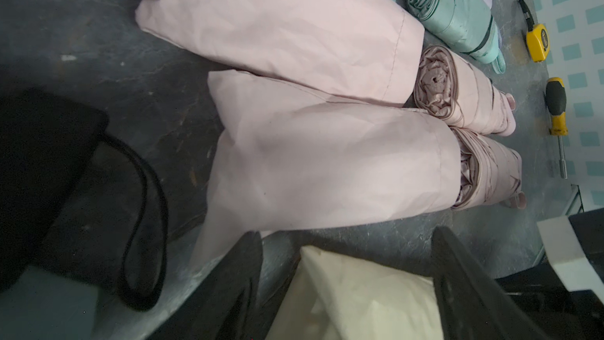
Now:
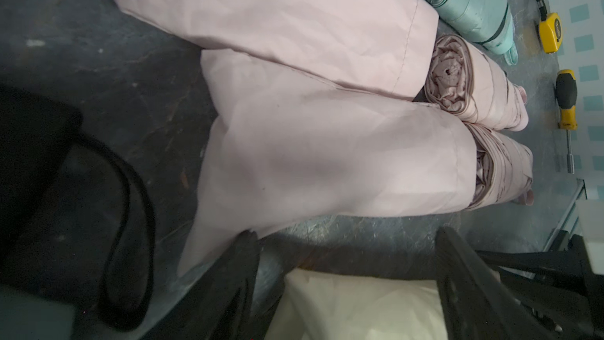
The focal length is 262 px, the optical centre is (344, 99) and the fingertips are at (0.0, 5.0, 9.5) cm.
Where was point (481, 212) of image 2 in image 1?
[472, 214]
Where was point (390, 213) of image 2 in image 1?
[381, 213]
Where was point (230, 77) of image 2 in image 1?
[235, 96]
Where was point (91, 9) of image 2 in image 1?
[115, 28]
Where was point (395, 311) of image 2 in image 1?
[395, 290]
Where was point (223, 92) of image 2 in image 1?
[229, 110]
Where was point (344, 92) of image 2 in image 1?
[335, 104]
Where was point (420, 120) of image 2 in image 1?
[406, 126]
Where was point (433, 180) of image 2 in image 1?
[417, 182]
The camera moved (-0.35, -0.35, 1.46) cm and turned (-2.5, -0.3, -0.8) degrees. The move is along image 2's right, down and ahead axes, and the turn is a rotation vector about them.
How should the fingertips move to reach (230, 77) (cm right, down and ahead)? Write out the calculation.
Same point in image 1: (235, 96)
Lens distortion: small
Without the rotation = (235, 96) rotated by (2.5, 0.3, 0.8) degrees = (237, 83)
Shift in x = 237 - 230 = 7 px, too small to triangulate
Depth ~ 9.3 cm
Right of the camera = (x - centre x) * depth / focal length = (230 - 344) * 9.3 / 262 = -4.0 cm
Down from the camera = (y - centre y) * depth / focal length = (77 - 99) * 9.3 / 262 = -0.8 cm
From the fingertips = (right, down, depth) - fingertips = (-4.0, -0.8, 9.3) - (0.0, 5.0, 9.5) = (-4.0, -5.8, -0.2) cm
Is that point where the fingertips would close? no
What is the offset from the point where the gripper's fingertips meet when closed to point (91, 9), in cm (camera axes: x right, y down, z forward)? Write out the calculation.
Same point in image 1: (115, 28)
Lens distortion: small
Without the rotation = (115, 28) rotated by (2.5, 0.3, 0.8) degrees = (116, 13)
Shift in x = 116 - 91 = 25 px
Pixels from centre = 116 - 344 = -228 px
Depth = (focal length * move right - pixels from centre * move ahead) / shift = (262 * (-0.35) - (-228) * 1.46) / 25 = (-91.7 - (-332.88)) / 25 = 241.18 / 25 = 9.6 cm
Right of the camera ~ -9.3 cm
Down from the camera ~ -3.1 cm
From the fingertips = (right, down, depth) - fingertips = (-9.3, -3.1, 9.6) - (0.0, 5.0, 9.5) = (-9.3, -8.1, 0.1) cm
Is that point where the fingertips would close? no
